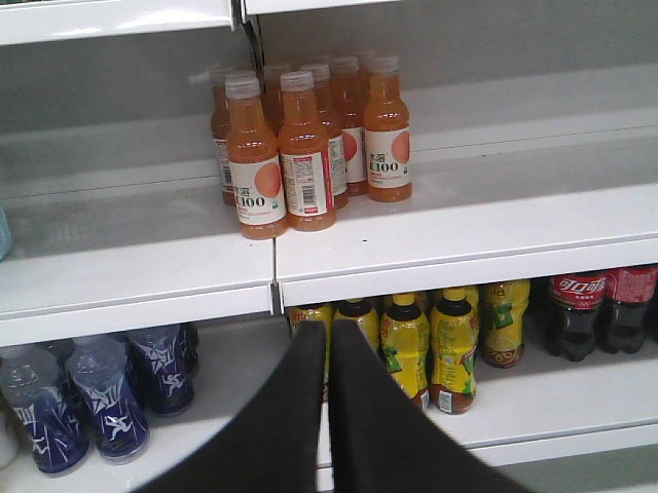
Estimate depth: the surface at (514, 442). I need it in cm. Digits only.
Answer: 69.8
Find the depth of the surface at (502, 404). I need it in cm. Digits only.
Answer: 75.7
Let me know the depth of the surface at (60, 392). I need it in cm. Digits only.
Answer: 68.8
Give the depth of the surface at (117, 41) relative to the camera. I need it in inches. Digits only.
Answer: 29.7
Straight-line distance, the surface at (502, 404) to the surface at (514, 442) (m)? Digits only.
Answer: 0.067
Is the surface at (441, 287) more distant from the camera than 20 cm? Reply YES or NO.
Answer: YES.
